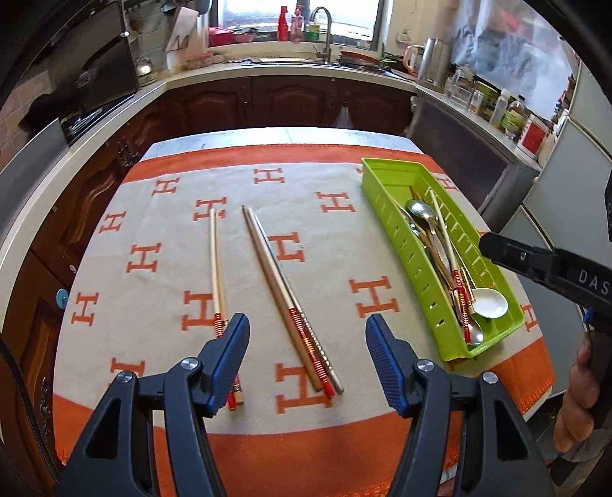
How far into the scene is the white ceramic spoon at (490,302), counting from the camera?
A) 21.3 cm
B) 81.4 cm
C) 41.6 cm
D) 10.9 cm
A
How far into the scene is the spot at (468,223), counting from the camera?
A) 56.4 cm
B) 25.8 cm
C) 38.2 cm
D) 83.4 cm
B
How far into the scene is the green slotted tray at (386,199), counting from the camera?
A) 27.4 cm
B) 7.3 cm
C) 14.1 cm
A
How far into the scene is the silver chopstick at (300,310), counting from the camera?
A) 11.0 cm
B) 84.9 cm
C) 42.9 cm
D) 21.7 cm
D
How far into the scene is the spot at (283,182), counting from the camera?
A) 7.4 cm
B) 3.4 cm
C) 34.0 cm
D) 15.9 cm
C
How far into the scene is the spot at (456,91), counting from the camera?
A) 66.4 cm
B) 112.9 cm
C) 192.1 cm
A
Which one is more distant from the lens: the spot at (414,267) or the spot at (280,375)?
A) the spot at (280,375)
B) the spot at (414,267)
B
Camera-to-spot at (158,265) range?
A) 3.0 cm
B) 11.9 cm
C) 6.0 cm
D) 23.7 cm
D
